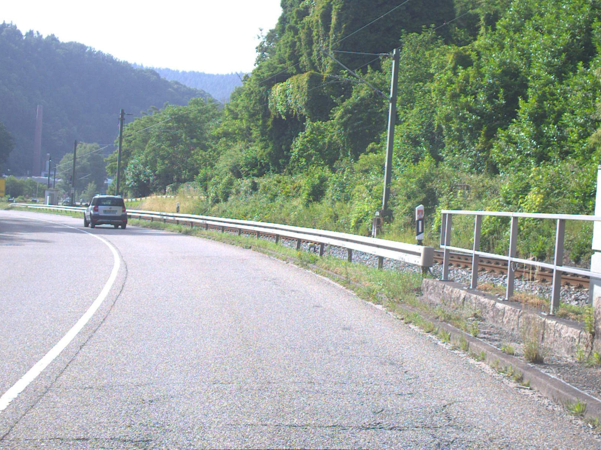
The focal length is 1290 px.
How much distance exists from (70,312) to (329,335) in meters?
4.30

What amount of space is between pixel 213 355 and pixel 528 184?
27.0 m

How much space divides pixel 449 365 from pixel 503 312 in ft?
9.88

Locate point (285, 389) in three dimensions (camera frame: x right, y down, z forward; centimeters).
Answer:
(-12, 133, 1046)

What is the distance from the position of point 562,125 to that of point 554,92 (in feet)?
5.77

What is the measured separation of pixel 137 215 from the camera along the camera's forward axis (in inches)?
2454

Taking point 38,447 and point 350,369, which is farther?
point 350,369

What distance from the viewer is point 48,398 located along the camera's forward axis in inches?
390

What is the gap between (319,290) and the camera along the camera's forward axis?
73.5 ft

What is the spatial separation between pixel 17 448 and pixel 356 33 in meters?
69.8

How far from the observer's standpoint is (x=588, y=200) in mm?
34529

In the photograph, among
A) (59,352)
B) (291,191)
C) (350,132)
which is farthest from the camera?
(291,191)

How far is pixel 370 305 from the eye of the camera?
1929 centimetres

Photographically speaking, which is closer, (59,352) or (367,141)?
(59,352)

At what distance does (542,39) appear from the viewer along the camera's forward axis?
48.2 meters

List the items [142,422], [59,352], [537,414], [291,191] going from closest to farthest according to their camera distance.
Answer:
[142,422] → [537,414] → [59,352] → [291,191]

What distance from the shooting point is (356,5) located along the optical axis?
76.6m

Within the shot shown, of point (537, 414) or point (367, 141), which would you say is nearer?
point (537, 414)

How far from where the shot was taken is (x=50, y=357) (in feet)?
41.0

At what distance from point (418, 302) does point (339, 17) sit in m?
62.2

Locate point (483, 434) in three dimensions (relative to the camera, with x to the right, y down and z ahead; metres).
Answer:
(1.22, 1.39, 8.60)

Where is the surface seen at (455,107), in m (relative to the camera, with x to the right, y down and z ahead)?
(6.09, -4.60, 50.54)

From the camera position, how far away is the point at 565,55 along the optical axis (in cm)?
4415
